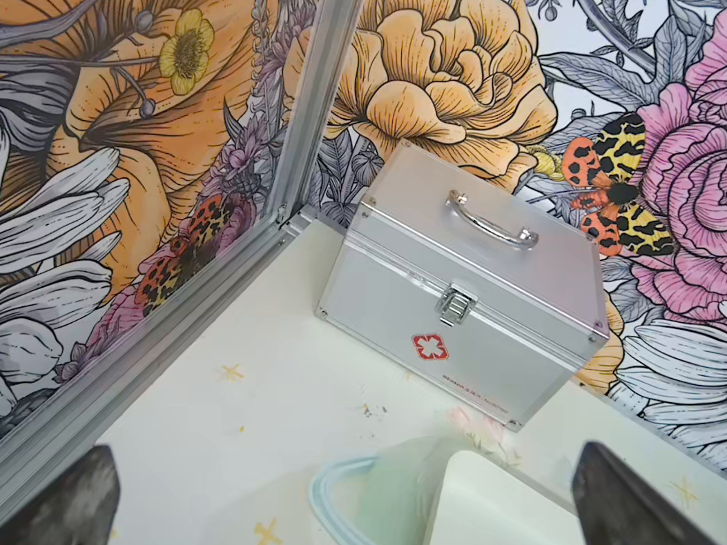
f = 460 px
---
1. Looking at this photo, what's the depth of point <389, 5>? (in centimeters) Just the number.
49.8
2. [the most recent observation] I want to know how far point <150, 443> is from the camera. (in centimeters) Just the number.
40.0
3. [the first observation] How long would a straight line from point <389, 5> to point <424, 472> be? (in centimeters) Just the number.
46.1
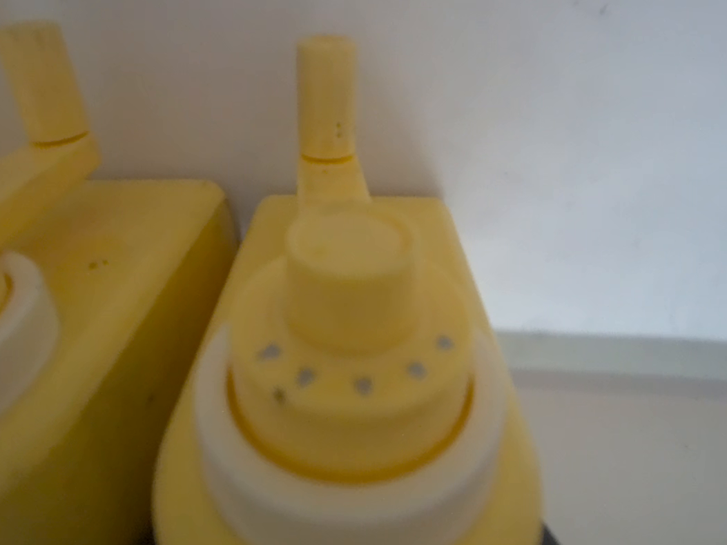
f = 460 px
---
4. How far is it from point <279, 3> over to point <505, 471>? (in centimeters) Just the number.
8.8
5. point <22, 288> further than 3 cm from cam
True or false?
true
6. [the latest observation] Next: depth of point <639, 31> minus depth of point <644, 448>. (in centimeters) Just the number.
-4.8
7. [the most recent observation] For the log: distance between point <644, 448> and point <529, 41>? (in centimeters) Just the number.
11.1
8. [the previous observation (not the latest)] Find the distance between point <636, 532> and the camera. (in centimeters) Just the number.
8.4
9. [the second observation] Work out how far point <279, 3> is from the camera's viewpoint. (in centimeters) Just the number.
9.0
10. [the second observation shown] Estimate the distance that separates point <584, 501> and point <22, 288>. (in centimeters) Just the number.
13.4
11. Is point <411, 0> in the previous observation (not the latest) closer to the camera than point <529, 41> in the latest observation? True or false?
false
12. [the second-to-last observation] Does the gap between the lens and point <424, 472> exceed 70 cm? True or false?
false
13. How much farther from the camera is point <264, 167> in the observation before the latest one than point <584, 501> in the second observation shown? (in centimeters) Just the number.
46.1
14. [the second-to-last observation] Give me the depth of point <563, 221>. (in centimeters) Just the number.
53.9
